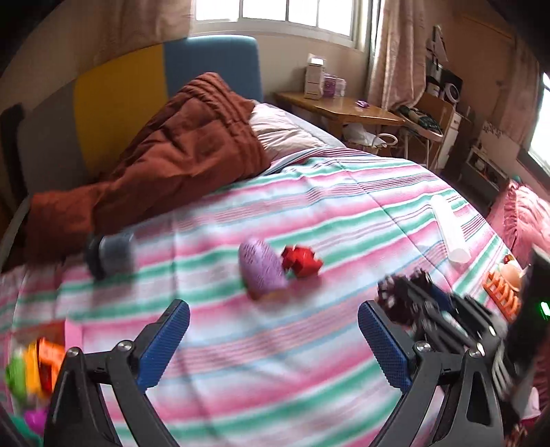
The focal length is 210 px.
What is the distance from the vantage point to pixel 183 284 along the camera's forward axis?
216 mm

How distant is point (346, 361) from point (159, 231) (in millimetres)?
280

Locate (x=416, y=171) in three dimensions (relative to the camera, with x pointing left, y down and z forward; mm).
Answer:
(-379, -181, 441)

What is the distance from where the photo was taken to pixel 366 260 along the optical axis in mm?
251

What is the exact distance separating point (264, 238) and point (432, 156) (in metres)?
2.034

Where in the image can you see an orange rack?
(502, 292)

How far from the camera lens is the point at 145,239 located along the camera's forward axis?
256 millimetres

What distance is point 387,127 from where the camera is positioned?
89.4 cm

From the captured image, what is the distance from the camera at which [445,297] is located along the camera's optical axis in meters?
0.140

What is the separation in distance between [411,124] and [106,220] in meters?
1.718

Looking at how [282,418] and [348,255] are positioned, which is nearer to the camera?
[282,418]

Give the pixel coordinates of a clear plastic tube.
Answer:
[450, 230]

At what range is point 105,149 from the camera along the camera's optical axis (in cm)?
54.1

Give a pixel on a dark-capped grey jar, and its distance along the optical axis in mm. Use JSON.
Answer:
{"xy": [110, 254], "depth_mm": 190}

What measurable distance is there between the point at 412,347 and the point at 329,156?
447 mm

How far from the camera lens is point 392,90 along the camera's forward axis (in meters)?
1.006

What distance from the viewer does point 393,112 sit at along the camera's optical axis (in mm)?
1160

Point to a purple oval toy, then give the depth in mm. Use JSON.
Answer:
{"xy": [262, 268], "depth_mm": 210}

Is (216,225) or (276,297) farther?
(216,225)

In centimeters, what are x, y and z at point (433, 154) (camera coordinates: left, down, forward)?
(-148.6, -79.0, 140.8)

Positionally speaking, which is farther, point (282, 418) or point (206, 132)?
point (206, 132)
